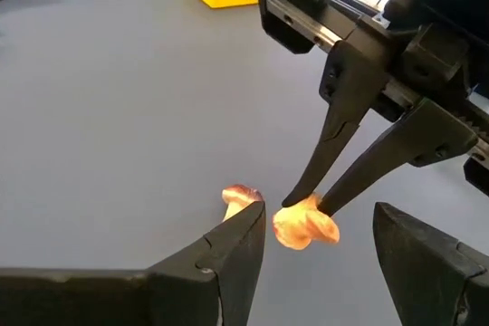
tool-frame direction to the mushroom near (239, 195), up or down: Down.
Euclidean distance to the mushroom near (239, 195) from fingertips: 9.3 centimeters.
